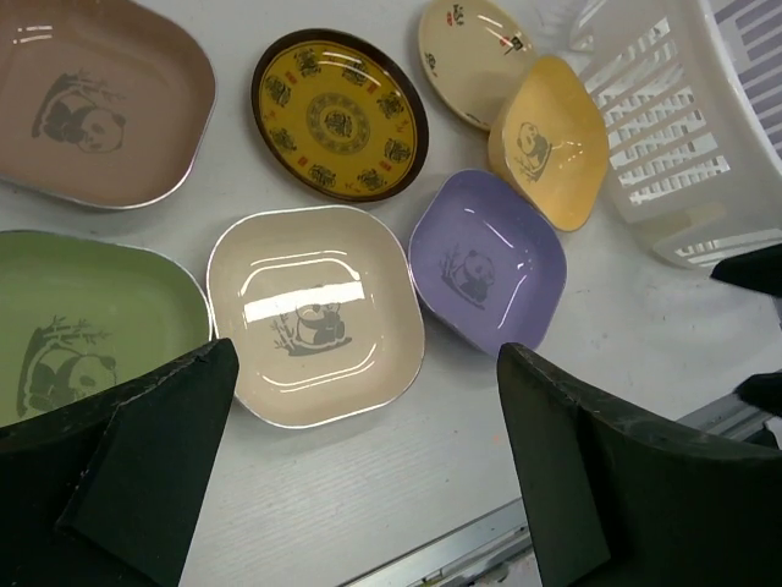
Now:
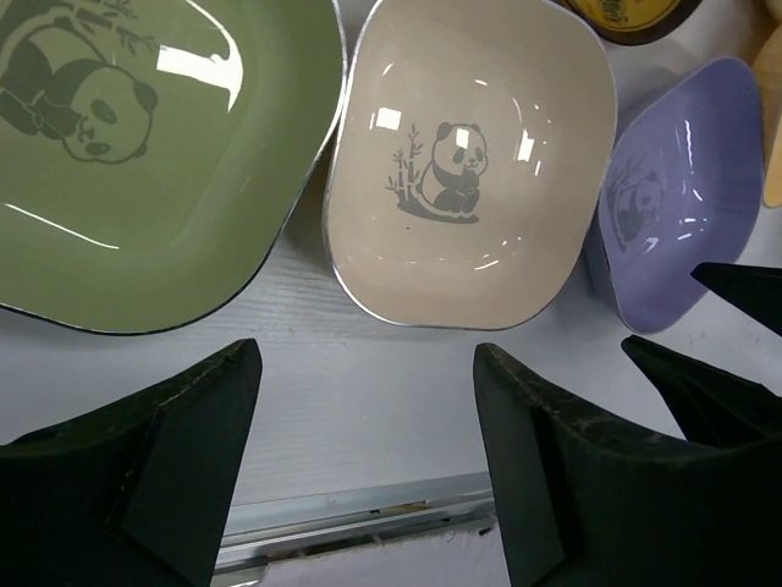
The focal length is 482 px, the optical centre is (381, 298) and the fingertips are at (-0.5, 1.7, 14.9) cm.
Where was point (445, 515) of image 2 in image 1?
[462, 577]
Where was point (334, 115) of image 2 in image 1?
[206, 326]
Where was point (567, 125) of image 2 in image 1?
[373, 257]
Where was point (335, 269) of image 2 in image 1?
[259, 416]
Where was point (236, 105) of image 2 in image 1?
[160, 345]
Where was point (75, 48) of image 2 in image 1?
[64, 355]
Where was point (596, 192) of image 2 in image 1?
[412, 287]
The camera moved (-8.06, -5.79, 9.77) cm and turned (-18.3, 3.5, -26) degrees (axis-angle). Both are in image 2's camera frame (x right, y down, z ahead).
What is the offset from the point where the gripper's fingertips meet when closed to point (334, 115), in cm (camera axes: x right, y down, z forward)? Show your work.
In image 1: (206, 326)
Lens distortion: small
Without the rotation = (206, 326) rotated by (18.3, -3.5, 26) degrees = (203, 78)
Parallax in x = 203 − 334 = -131 px
Pixels from centre = 203 − 381 = -178 px
Depth = (focal length × move right − pixels from centre × move ahead) ÷ parallax = (482 × (-8.06) − (-178) × 9.77) ÷ (-131) = (-3884.92 − (-1739.06)) ÷ (-131) = -2145.86 ÷ (-131) = 16.4 cm
Right of the camera = (x − centre x) × depth ÷ focal length = (334 − 381) × 16.4 ÷ 482 = -1.6 cm
Down from the camera = (y − centre y) × depth ÷ focal length = (115 − 298) × 16.4 ÷ 482 = -6.2 cm
Offset = (right, down, depth) − fingertips = (-1.6, -6.2, 16.4) − (-0.5, 1.7, 14.9) = (-1.1, -7.9, 1.5) cm
Would closing now pinch that exact spot? no
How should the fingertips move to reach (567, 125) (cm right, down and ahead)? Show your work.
In image 1: (373, 257)
Lens distortion: small
Without the rotation = (373, 257) rotated by (18.3, -3.5, 26) degrees = (399, 91)
Parallax in x = 399 − 567 = -168 px
Pixels from centre = 399 − 381 = 18 px
Depth = (focal length × move right − pixels from centre × move ahead) ÷ parallax = (482 × (-8.06) − 18 × 9.77) ÷ (-168) = (-3884.92 − 175.86) ÷ (-168) = -4060.78 ÷ (-168) = 24.2 cm
Right of the camera = (x − centre x) × depth ÷ focal length = (567 − 381) × 24.2 ÷ 482 = 9.3 cm
Down from the camera = (y − centre y) × depth ÷ focal length = (125 − 298) × 24.2 ÷ 482 = -8.7 cm
Offset = (right, down, depth) − fingertips = (9.3, -8.7, 24.2) − (-0.5, 1.7, 14.9) = (9.8, -10.4, 9.3) cm
Would closing now pinch that exact spot? no
